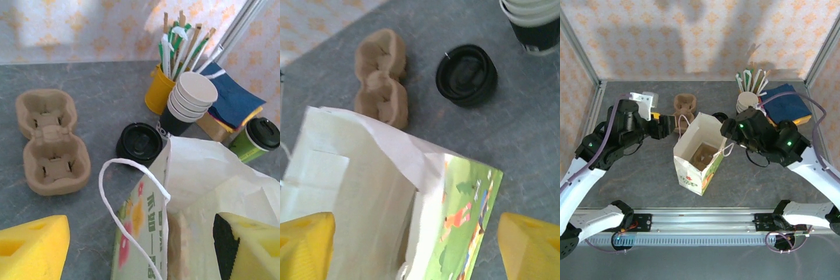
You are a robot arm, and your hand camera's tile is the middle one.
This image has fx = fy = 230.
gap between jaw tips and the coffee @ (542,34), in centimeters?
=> 32 centimeters
